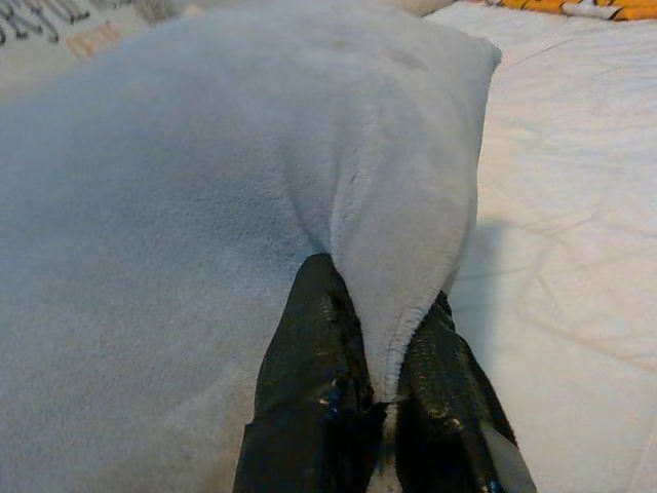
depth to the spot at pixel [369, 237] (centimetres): 8.2
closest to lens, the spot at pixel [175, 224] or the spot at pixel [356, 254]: spot at pixel [356, 254]
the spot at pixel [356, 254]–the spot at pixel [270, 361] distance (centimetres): 2.6
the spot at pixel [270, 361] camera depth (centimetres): 6.8
